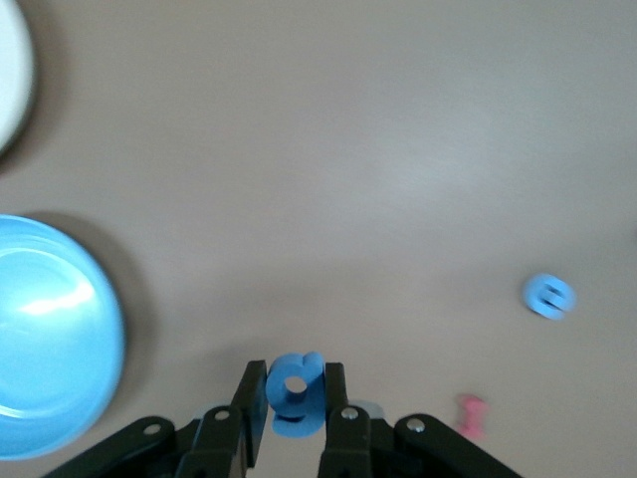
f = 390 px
Kindly provide the distance between the spot at pixel (177,335) and the blue letter at (295,390). Reply in plain English.
Straight-line distance, the spot at pixel (177,335) to the blue letter at (295,390): 0.197m.

How far off is the blue letter at (295,390) from whoever took this picture? Reply in plain English.
The blue letter at (295,390) sits 0.160m from the camera.

Tell me the distance between the camera and the spot at pixel (243,334). Reply in plain English.
The distance between the lens and the spot at pixel (243,334) is 0.320m.

How far away does the spot at pixel (155,111) sit from the point where this was shot? Reply in plain English.
The distance from the camera to the spot at pixel (155,111) is 0.315m.

